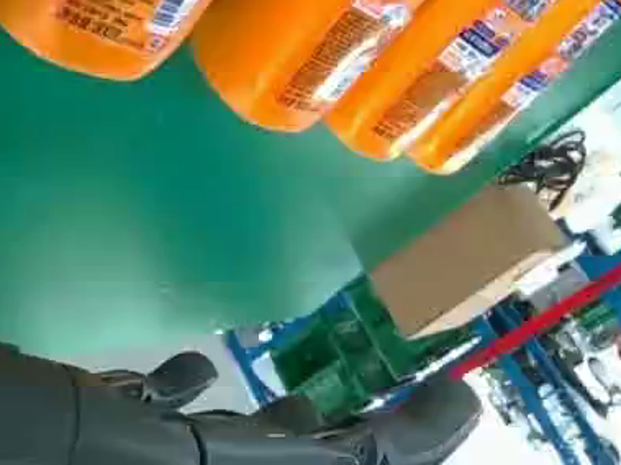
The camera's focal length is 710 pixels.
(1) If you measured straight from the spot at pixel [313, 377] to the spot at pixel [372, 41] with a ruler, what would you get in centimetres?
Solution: Approximately 314.0 centimeters.
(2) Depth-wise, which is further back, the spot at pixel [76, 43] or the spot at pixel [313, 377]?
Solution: the spot at pixel [313, 377]
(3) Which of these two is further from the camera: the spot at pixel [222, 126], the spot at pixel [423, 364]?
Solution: I think the spot at pixel [423, 364].
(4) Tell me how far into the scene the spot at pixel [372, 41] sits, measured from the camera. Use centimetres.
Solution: Maybe 35.2 centimeters.
